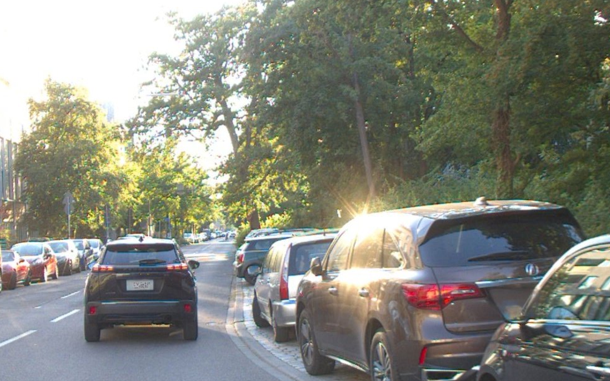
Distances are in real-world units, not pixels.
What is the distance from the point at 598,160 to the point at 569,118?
2219mm

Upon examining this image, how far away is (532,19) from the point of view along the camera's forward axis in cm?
1649

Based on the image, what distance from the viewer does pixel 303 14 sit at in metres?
17.0

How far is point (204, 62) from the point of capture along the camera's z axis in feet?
248

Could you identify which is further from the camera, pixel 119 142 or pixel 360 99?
pixel 119 142

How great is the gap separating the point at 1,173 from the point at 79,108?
7.89m

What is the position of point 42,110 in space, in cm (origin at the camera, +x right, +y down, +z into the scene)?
(-1927, -563, 7299)

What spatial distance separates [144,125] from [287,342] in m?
64.6

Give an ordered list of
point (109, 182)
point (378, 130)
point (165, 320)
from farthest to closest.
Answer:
1. point (109, 182)
2. point (378, 130)
3. point (165, 320)

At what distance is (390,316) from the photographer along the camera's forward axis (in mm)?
8201

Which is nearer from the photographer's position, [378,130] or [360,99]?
[360,99]

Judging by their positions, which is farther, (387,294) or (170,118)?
(170,118)

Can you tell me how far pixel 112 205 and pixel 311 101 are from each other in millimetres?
47881

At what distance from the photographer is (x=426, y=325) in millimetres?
7816

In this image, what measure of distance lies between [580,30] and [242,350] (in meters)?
6.21

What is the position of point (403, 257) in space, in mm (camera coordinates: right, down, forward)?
(807, 525, 8372)

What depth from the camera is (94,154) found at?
238 ft

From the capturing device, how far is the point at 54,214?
74.2 m

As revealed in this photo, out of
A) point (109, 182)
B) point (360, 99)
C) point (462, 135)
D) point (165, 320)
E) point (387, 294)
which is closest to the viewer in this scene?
point (387, 294)

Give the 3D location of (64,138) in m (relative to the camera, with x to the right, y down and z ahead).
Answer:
(-17.76, -3.68, 73.61)

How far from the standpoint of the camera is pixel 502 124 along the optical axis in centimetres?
1670

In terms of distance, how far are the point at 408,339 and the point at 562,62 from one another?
346 inches

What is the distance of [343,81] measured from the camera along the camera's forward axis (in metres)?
32.0
